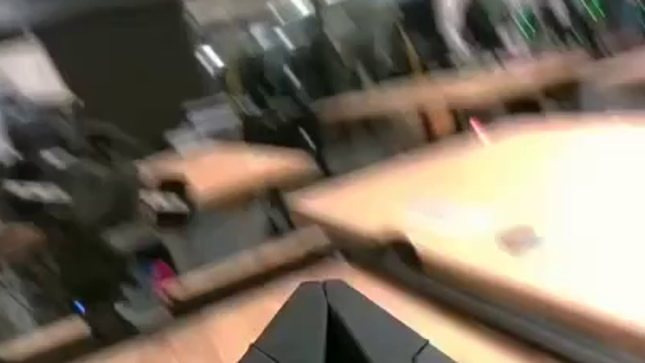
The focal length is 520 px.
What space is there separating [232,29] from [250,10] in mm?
191

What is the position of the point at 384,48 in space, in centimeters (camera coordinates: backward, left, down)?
(-393.8, -44.9, -96.9)

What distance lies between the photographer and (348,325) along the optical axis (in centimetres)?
8.3

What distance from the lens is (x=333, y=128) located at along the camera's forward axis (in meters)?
3.576

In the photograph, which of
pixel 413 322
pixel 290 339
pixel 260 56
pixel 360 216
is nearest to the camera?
pixel 290 339

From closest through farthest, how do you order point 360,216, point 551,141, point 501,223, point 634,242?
point 634,242
point 501,223
point 360,216
point 551,141

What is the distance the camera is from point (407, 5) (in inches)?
158.40

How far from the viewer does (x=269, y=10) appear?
3726mm

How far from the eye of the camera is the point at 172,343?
671 millimetres

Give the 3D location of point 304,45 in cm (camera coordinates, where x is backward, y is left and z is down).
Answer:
(-378.3, 13.3, -96.3)

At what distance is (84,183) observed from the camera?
0.479 m

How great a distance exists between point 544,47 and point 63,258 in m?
3.412

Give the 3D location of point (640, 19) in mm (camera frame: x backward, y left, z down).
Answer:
(-3231, -1860, -941)

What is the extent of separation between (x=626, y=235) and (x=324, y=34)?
11.127 feet

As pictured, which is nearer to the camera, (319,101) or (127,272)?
(127,272)

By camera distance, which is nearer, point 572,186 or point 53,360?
point 53,360

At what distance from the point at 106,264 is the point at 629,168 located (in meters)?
0.839

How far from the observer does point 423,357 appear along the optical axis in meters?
0.072

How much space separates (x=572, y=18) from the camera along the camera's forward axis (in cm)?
332.9

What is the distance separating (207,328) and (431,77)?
3188 mm

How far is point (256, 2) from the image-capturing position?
12.150ft

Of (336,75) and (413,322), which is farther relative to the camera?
(336,75)

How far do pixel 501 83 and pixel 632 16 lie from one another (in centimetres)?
115.3
